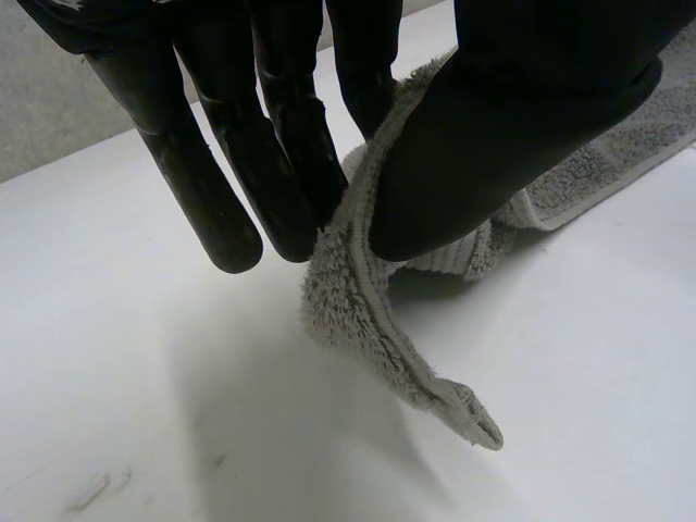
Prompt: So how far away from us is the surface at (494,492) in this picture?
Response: 156 mm

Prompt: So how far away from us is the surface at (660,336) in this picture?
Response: 189 mm

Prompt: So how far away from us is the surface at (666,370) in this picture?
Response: 177 mm

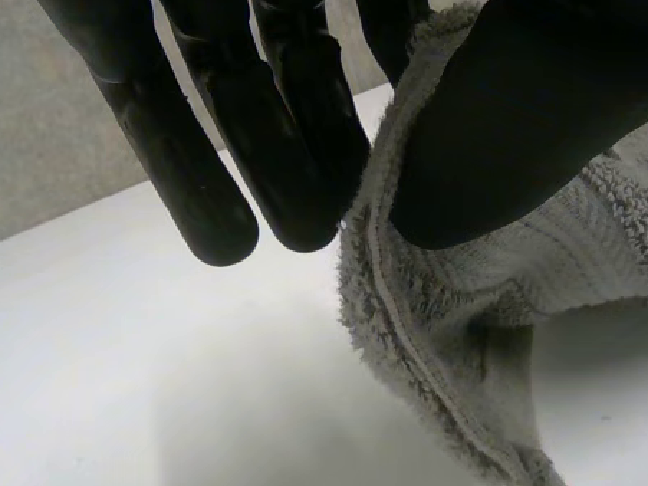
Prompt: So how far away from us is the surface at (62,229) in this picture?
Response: 615 mm

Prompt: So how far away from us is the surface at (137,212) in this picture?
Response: 592 mm

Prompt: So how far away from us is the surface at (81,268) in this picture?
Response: 525 mm

